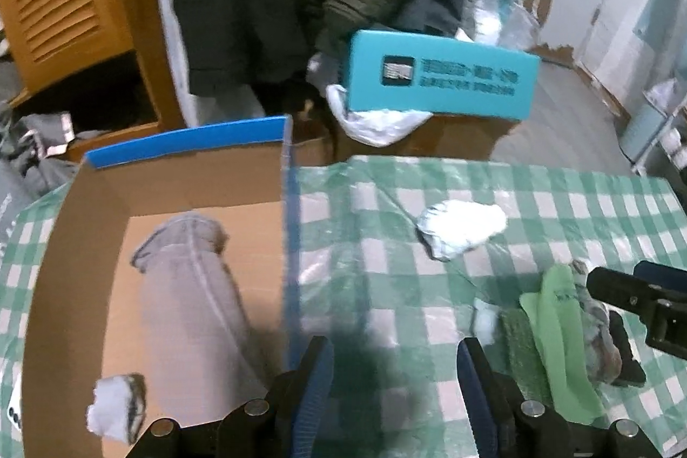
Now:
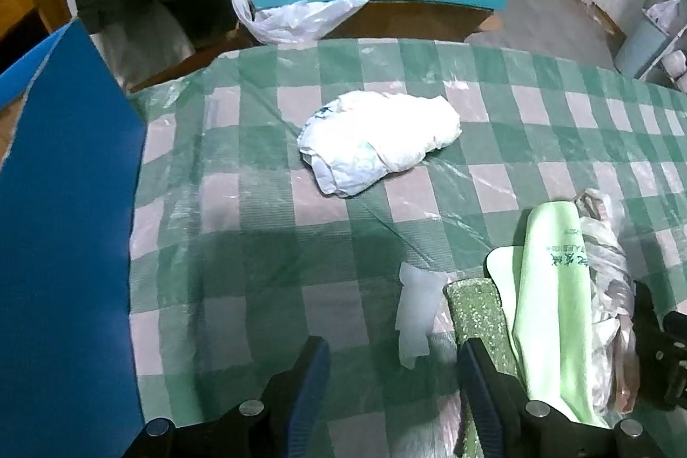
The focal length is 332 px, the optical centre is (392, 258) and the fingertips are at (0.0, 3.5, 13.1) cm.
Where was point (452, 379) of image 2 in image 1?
[500, 364]
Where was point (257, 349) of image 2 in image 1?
[400, 338]
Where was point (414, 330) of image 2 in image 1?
[482, 333]
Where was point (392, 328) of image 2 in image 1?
[471, 332]
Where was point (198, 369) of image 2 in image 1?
[365, 347]
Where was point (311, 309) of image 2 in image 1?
[428, 319]
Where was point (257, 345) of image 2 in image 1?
[400, 336]
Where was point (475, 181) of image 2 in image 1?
[512, 255]
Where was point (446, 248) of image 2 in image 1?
[497, 292]
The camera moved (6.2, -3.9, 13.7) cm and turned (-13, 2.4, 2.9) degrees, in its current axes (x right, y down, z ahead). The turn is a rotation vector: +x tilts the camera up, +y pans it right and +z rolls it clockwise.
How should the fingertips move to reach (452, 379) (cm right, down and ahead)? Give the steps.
In image 1: (500, 364)
Lens distortion: small
With the camera's turn undone = (500, 364) rotated by (13, -2.4, -2.9) degrees = (484, 280)
Parallax in y = 280 - 379 = -99 px
Pixels from centre = 280 - 258 = 22 px
Depth = (focal length · move down - pixels from centre · move ahead) / parallax = (332 · (-3.9) - 22 · 13.7) / (-99) = (-1294.8 - 301.4) / (-99) = -1596.2 / (-99) = 16.1 cm
Right of the camera ≈ 3.1 cm
Down from the camera ≈ 6.3 cm
From the fingertips = (right, down, depth) - fingertips = (3.1, 6.3, 16.1) - (0.0, 3.5, 13.1) = (3.1, 2.8, 3.0) cm
If I closed now, would that point be between the fingertips? no
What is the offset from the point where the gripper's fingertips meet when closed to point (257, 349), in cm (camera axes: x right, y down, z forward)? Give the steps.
In image 1: (400, 338)
Lens distortion: too large to triangulate
Estimated depth ≈ 14.6 cm
Right of the camera ≈ -6.5 cm
Down from the camera ≈ 4.4 cm
From the fingertips = (right, down, depth) - fingertips = (-6.5, 4.4, 14.6) - (0.0, 3.5, 13.1) = (-6.5, 0.9, 1.5) cm
If I closed now, would that point be between the fingertips? no
